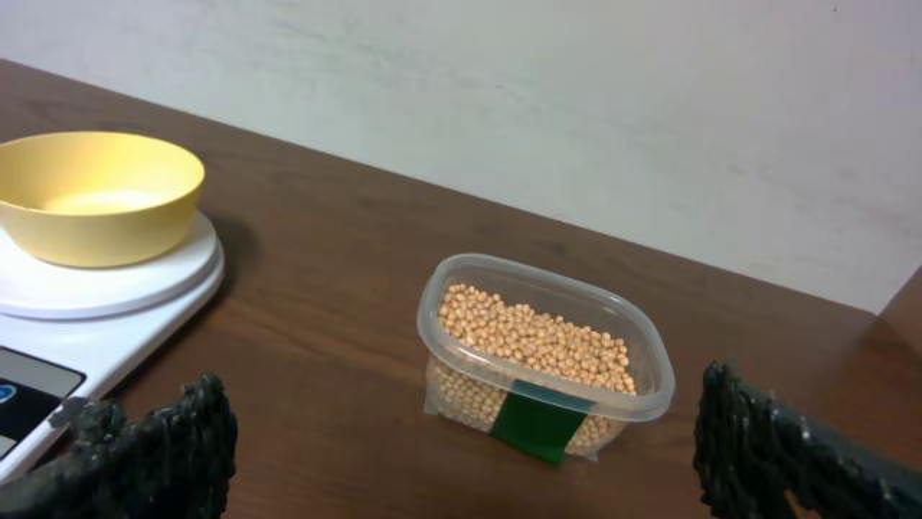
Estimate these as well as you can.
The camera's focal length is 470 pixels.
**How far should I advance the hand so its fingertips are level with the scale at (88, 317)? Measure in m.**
about 0.153 m

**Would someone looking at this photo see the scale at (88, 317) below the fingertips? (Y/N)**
N

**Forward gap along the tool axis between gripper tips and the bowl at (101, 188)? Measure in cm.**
about 24.5 cm

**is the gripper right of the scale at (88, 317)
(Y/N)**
Y

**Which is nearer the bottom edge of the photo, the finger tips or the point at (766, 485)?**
the point at (766, 485)

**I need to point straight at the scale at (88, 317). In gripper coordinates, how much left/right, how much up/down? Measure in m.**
0.211 m to the left; 0.070 m down

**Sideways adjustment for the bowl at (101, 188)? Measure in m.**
0.254 m to the left

